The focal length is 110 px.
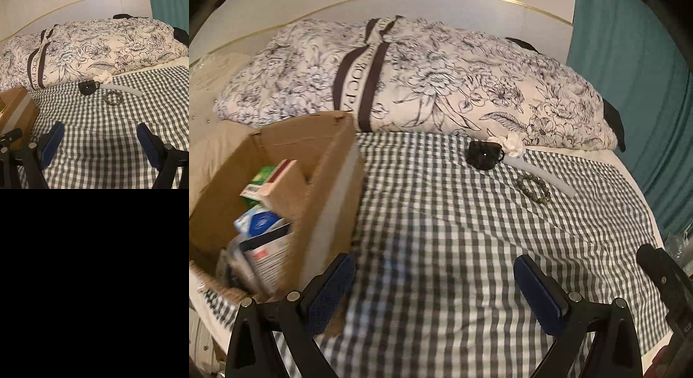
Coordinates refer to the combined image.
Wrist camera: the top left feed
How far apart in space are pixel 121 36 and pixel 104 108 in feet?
1.39

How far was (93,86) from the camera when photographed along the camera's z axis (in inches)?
18.11

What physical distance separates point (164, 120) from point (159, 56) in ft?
1.25

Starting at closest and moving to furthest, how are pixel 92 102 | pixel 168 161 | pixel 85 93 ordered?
pixel 168 161 → pixel 92 102 → pixel 85 93

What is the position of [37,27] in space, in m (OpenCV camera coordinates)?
(-0.795, -0.911, 1.161)

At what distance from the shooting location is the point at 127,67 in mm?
505

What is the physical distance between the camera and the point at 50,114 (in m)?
0.42

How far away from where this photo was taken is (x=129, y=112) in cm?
32.7

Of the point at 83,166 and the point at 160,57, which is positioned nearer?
the point at 83,166

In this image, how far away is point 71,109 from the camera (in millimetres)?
416

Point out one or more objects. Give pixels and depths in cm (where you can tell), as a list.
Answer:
- small black case (87,87): 45.5 cm
- bead bracelet (113,97)
- white tube (122,88): 42.1 cm
- white scrunchie (103,78): 47.5 cm

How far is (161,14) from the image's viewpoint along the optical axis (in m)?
0.83

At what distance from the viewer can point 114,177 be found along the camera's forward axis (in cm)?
18.8

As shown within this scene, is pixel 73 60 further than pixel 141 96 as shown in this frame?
Yes

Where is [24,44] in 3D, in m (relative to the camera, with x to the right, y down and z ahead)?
(-0.618, -0.428, 0.744)

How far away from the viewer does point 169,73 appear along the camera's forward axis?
398 millimetres

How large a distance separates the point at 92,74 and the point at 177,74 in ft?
1.30

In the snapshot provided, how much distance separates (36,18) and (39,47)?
0.88 metres
